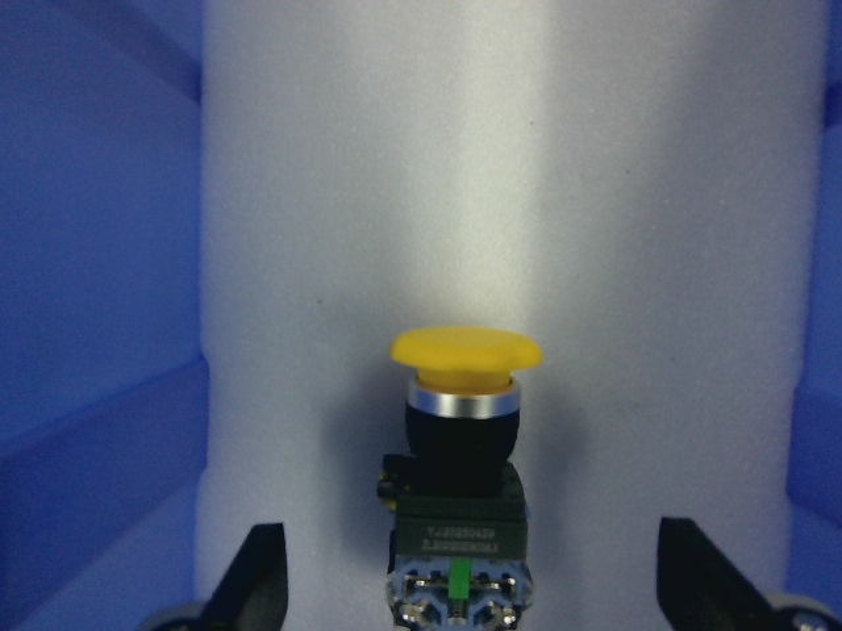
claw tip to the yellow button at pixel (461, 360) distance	5 centimeters
